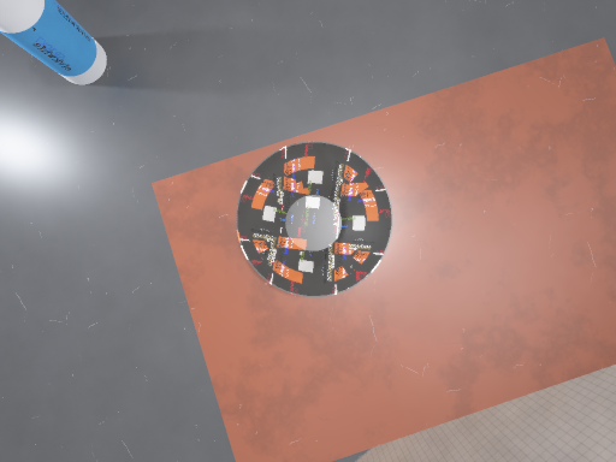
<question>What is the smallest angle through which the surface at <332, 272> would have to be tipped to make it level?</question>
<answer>roughly 51 degrees</answer>
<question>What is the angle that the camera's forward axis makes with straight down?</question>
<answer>roughly 4 degrees</answer>
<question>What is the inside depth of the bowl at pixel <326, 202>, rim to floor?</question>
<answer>roughly 4 cm</answer>
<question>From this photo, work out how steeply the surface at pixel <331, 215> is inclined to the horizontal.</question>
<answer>roughly 0 degrees</answer>
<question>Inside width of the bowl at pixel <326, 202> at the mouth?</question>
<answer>roughly 12 cm</answer>
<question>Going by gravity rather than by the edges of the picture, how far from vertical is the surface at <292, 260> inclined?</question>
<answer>roughly 42 degrees</answer>
